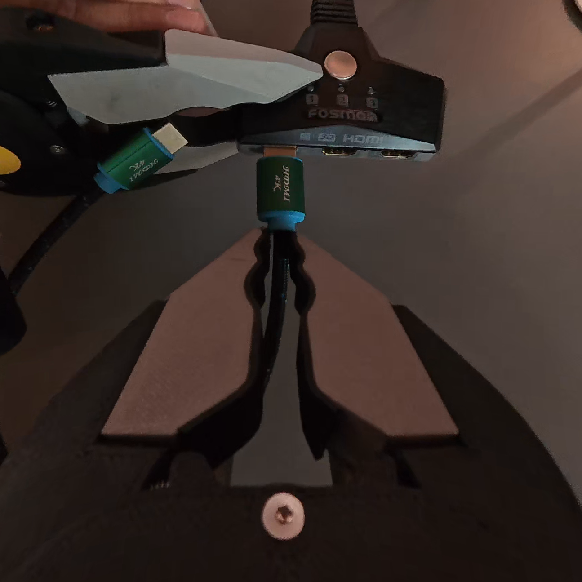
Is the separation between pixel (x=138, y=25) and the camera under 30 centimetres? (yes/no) yes
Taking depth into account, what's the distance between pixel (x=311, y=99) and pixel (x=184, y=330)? roughly 115 millimetres
